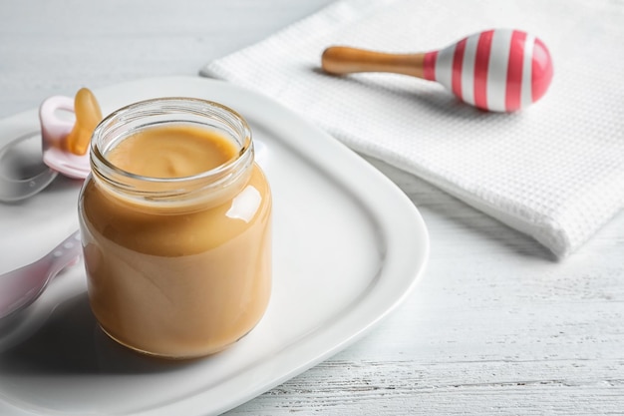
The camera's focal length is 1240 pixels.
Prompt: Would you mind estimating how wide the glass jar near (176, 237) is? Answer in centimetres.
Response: Maybe 6.5 centimetres.

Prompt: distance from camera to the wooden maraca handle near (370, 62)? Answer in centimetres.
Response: The camera is 61.4 centimetres from the wooden maraca handle near (370, 62).

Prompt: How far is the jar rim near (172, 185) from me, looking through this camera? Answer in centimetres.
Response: It's about 41.3 centimetres away.

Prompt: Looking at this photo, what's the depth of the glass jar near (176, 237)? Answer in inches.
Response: I'd say 16.4 inches.

